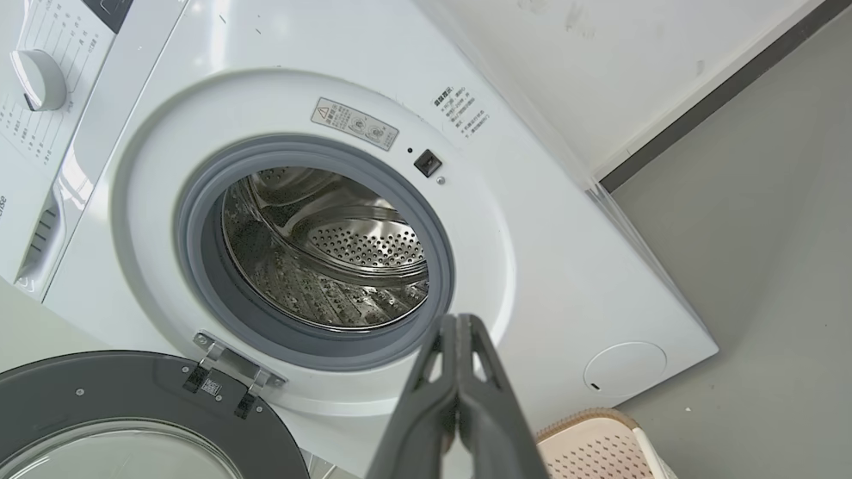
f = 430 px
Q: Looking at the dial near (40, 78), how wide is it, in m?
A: About 0.038 metres.
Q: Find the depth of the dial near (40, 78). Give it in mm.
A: About 387 millimetres.
